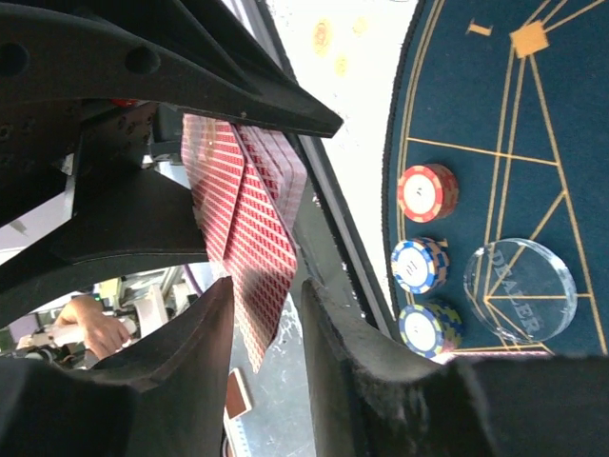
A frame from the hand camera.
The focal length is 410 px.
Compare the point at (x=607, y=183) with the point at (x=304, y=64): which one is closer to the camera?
point at (x=607, y=183)
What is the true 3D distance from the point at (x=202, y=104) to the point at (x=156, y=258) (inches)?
3
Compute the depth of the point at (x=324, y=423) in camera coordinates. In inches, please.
3
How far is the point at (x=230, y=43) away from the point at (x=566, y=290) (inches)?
8
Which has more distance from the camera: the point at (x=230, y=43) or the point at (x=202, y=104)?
point at (x=230, y=43)
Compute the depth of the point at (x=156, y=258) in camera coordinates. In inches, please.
7
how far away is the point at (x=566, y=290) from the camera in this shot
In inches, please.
9
